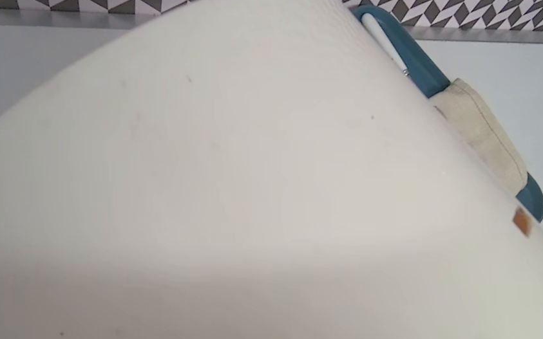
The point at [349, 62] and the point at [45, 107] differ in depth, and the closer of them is the point at [45, 107].
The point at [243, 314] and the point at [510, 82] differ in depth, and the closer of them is the point at [243, 314].
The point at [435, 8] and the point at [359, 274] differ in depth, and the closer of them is the point at [359, 274].
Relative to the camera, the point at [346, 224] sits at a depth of 11.3 centimetres.
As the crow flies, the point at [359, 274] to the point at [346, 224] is 1.3 centimetres.
